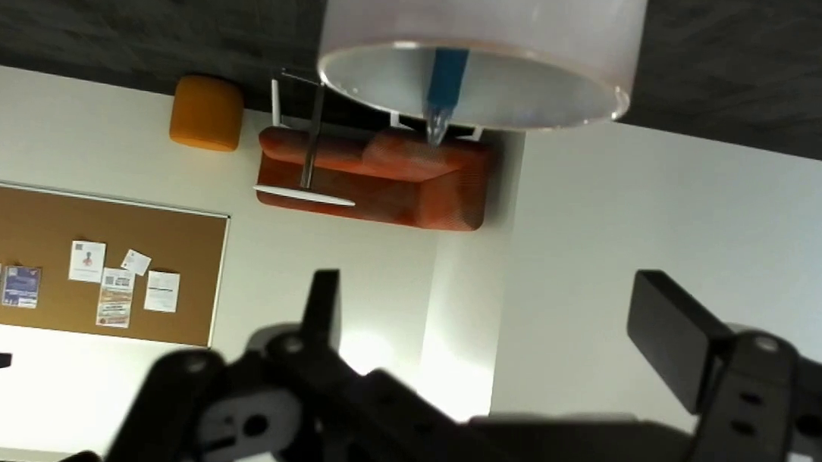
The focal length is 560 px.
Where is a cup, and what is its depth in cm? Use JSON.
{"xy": [496, 7], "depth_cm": 12.5}
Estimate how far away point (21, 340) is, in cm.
447.8
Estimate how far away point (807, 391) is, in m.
0.109
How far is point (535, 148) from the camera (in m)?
3.059
